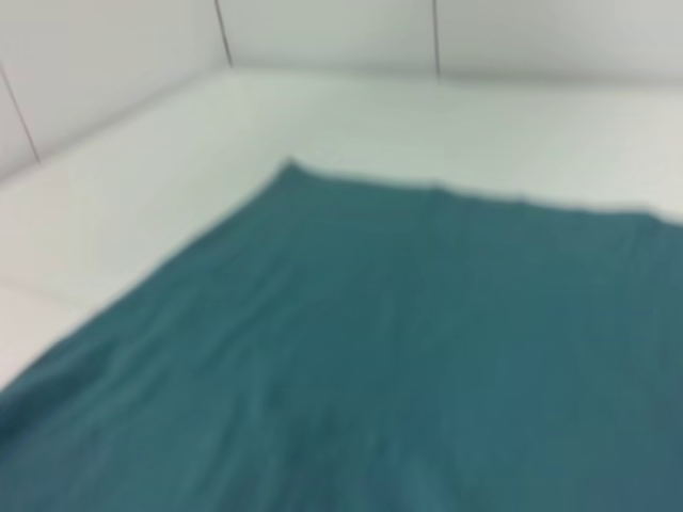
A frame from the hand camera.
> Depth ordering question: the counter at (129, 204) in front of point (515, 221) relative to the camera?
no
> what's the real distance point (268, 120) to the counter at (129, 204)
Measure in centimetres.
22.4cm
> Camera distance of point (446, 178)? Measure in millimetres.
619mm
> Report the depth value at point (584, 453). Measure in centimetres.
34.4cm
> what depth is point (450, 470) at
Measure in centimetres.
34.6cm
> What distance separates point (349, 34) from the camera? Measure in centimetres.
93.9cm
